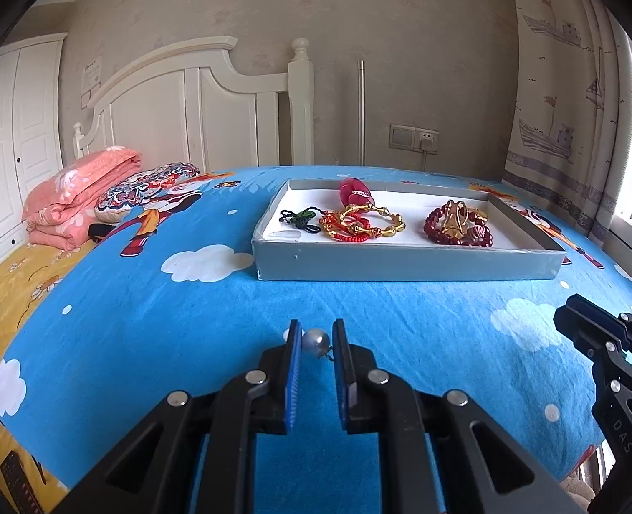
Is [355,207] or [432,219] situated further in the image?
[355,207]

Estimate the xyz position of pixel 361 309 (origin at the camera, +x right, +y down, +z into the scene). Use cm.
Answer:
(3.0, 3.4, 16.4)

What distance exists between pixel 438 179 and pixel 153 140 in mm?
1147

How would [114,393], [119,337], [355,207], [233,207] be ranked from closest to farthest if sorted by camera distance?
[114,393]
[119,337]
[355,207]
[233,207]

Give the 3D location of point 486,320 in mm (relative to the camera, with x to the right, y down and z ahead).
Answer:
(118, 43, 146)

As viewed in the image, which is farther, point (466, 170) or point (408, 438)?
point (466, 170)

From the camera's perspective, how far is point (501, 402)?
0.093 meters

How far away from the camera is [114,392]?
0.097 metres

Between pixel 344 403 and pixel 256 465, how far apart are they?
0.185 ft

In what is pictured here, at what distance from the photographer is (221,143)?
2.894 feet

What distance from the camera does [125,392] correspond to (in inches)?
3.92

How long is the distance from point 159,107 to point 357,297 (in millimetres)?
1191

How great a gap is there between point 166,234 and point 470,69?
39.96 inches

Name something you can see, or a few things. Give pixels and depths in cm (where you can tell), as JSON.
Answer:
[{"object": "gold bamboo-link bangle", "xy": [370, 222]}, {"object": "dark red bead bracelet", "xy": [445, 238]}, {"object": "small silver-grey pearl earring", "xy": [314, 342], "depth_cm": 11.4}]

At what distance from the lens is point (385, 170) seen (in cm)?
51.8

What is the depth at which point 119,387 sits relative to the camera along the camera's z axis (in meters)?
0.101

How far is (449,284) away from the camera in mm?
183

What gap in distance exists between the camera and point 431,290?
7.00 inches
